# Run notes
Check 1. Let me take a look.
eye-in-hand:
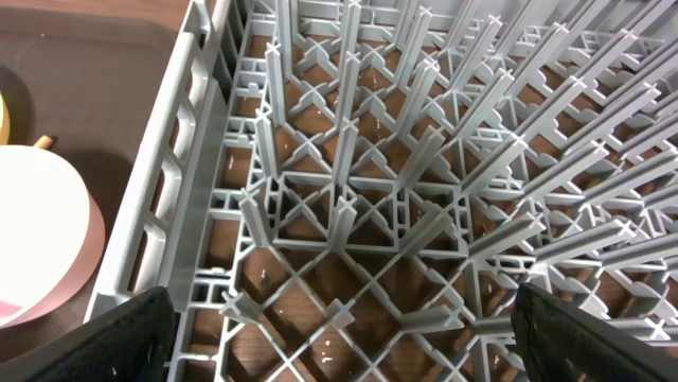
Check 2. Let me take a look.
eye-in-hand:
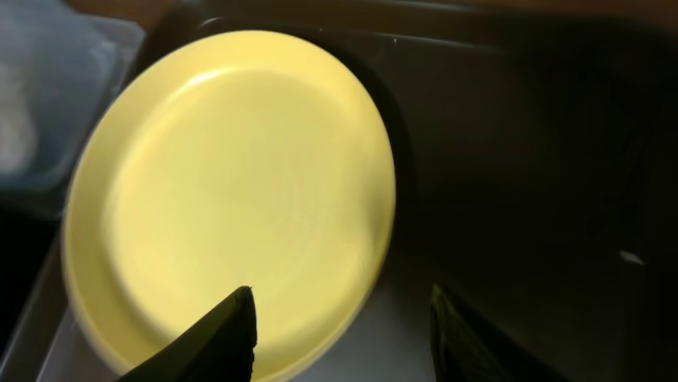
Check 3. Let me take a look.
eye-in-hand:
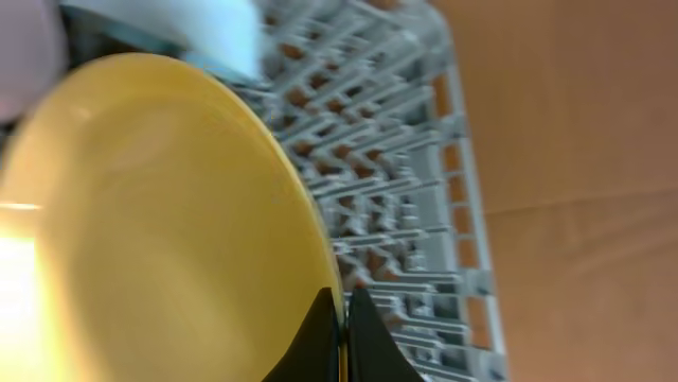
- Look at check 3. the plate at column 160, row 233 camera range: 146 mm
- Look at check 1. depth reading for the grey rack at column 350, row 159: 232 mm
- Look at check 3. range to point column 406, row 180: 438 mm
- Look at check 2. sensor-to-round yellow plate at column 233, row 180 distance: 192 mm
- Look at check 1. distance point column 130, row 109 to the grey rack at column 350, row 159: 207 mm
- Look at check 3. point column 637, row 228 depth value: 421 mm
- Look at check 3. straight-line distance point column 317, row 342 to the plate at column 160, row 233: 106 mm
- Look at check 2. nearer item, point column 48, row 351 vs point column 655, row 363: point column 655, row 363
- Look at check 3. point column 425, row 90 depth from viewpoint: 453 mm
